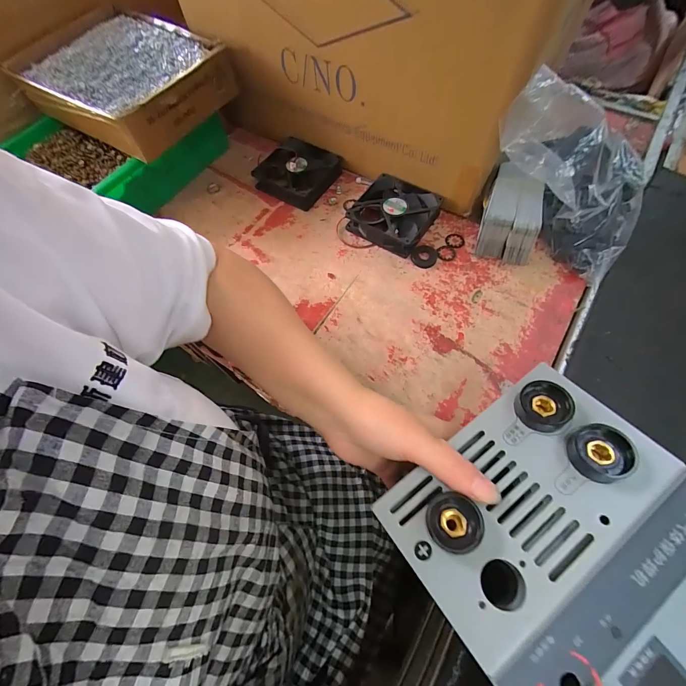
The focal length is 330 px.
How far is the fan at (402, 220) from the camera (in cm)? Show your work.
Opposite edges: (359, 197), (427, 230)
Physical span ≈ 9.7 cm
Apparent span = √((427 - 359)² + (230 - 197)²) = 76 px
Distance from the camera = focal length × physical span / apparent span = 330 × 9.7 / 76 = 42.1 cm
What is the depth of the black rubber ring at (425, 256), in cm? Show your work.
Opposite edges: (409, 256), (438, 256)
Physical span ≈ 3.5 cm
Apparent span = 438 - 409 = 29 px
Distance from the camera = focal length × physical span / apparent span = 330 × 3.5 / 29 = 39.8 cm
